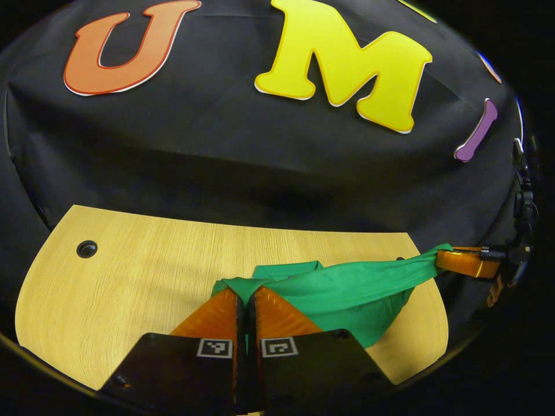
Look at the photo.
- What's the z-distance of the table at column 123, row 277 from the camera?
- 226 mm.
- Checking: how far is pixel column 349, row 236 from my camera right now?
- 504 mm.
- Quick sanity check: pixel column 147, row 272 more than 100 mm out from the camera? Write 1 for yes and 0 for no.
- 1
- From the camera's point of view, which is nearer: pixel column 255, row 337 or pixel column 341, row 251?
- Pixel column 255, row 337.
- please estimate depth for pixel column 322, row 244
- 434 mm.
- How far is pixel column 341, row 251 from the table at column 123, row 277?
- 482 mm.
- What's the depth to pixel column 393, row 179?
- 453 mm.
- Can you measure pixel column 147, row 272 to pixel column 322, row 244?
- 392 mm.
